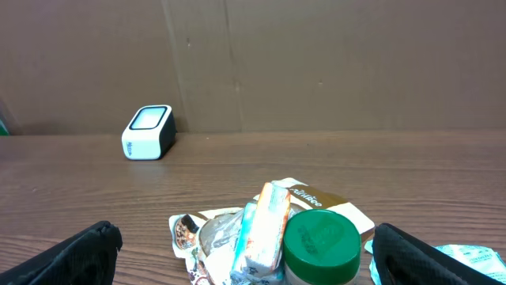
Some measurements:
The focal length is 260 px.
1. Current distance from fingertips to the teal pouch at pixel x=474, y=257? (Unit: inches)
About 10.8in.
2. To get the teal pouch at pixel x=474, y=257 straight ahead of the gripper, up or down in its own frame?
Down.
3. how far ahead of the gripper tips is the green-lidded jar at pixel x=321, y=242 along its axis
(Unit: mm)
About 86mm.
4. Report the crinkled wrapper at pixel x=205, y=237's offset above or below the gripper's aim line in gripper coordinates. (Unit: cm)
15.6cm down.
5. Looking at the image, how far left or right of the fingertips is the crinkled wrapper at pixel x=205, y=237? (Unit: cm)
5.5cm left.
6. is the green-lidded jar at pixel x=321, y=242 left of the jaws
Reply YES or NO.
NO.
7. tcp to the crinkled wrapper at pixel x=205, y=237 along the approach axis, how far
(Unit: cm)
About 15.5cm.
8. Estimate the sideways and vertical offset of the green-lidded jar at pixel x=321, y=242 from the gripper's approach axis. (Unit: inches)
2.3in right / 3.7in down.
